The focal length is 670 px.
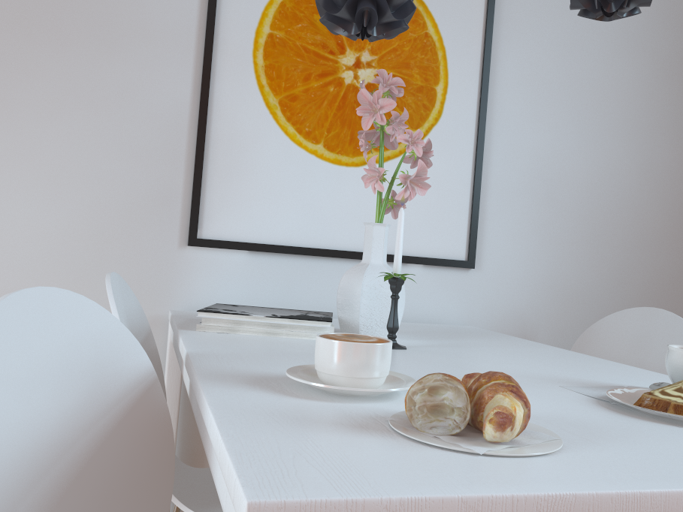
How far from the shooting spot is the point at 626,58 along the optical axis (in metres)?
2.05

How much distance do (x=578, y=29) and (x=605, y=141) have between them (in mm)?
346

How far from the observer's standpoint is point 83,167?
161 centimetres

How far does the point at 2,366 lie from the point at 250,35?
4.06 feet

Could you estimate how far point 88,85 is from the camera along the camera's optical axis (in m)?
1.61

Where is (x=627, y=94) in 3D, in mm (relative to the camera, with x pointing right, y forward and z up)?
(883, 2054, 500)

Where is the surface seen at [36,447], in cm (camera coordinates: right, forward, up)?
(-32, 70, -20)

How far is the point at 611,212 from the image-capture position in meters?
2.05

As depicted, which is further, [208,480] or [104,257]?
[104,257]

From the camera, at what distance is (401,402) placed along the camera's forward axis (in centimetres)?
77

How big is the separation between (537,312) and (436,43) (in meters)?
0.83

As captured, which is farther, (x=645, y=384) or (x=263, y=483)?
(x=645, y=384)

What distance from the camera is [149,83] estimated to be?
1649mm

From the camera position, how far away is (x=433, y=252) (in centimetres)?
187

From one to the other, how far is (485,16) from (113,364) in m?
1.49

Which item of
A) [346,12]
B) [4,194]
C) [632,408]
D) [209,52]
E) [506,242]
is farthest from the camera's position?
[506,242]

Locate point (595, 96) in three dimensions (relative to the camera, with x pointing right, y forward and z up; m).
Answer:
(0.77, 2.02, 0.49)

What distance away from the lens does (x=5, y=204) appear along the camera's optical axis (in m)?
1.56

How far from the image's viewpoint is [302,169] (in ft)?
5.75

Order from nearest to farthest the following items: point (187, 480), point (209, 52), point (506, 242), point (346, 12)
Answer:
point (346, 12), point (187, 480), point (209, 52), point (506, 242)

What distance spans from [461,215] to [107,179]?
955 millimetres

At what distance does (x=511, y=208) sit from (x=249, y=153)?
2.56 ft
